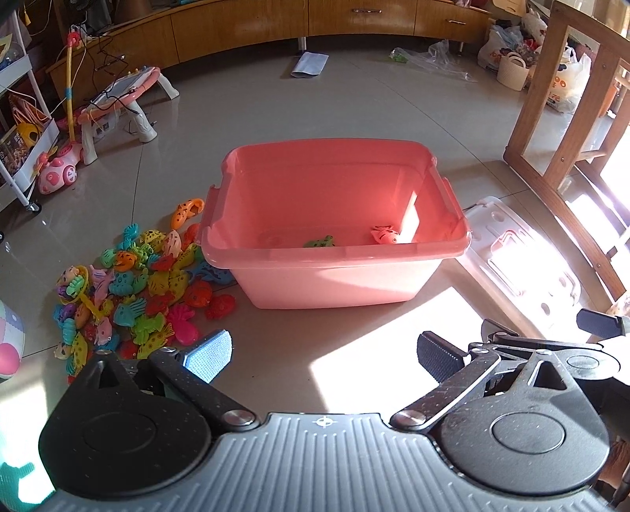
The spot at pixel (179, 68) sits 103 centimetres from the camera.
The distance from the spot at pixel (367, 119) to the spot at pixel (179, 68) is 102 centimetres.
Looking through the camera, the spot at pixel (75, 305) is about 36 centimetres away.
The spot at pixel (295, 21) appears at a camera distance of 84 centimetres.
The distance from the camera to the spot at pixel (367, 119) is 69 centimetres.
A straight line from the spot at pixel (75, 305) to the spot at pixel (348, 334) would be 46 centimetres long.
